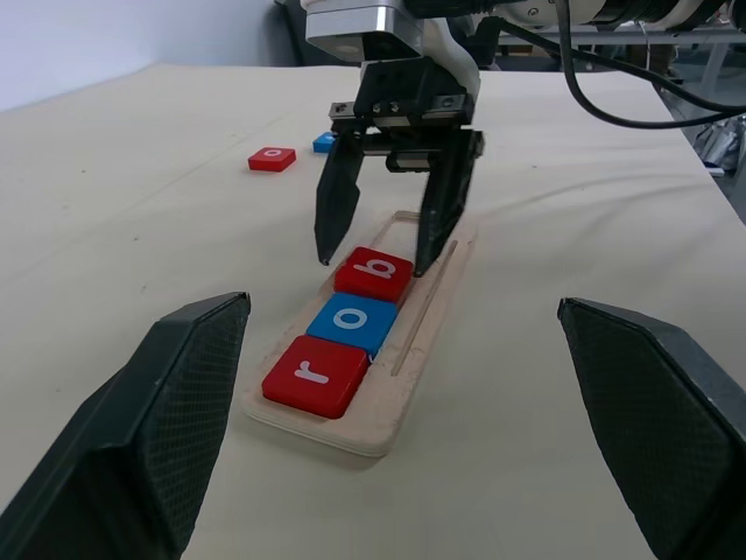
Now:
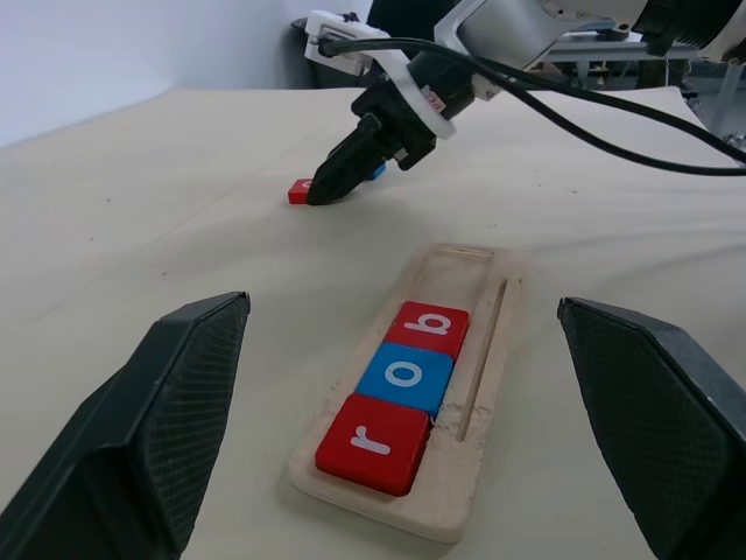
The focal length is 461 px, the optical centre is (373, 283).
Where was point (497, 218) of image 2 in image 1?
hidden
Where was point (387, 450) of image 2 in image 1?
[326, 380]
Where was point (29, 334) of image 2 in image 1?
[5, 289]
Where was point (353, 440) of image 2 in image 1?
[297, 372]
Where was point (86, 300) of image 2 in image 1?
[61, 259]
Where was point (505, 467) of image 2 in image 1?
[436, 401]
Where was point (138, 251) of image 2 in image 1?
[113, 216]
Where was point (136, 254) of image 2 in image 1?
[111, 219]
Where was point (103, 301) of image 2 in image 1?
[77, 260]
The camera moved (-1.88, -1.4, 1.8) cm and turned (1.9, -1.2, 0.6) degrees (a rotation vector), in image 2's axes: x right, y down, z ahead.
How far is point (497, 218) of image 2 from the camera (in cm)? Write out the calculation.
Match in image 1: hidden, so can't triangulate
Estimated depth ≈ 33.8 cm
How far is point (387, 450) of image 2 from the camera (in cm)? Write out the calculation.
Match in image 1: (326, 380)
Lens distortion: small
With the camera's turn undone = (326, 380) rotated by (-1.9, 1.2, -0.6) degrees = (337, 396)
Parallax in y = 396 - 450 = -54 px
Pixels from centre = 396 - 283 = 113 px
Depth = (focal length · move down - pixels from centre · move ahead) / parallax = (461 · (-1.4) - 113 · 1.8) / (-54) = (-645.4 - 203.4) / (-54) = -848.8 / (-54) = 15.7 cm
